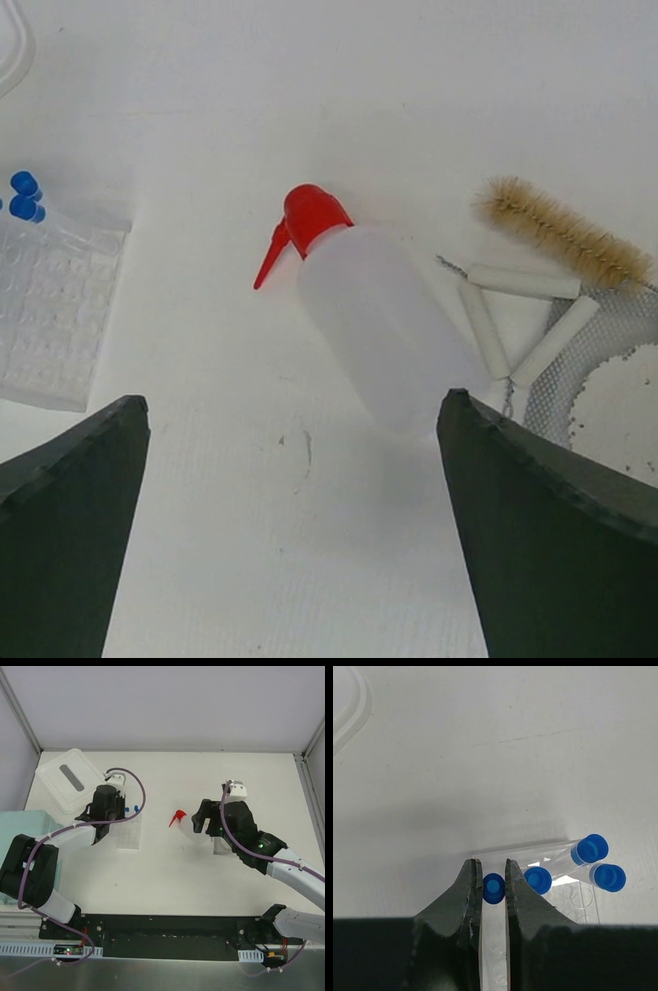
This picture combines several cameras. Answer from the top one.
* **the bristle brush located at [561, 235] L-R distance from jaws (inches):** 5.3 to the right
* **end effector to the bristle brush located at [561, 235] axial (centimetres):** 14.8
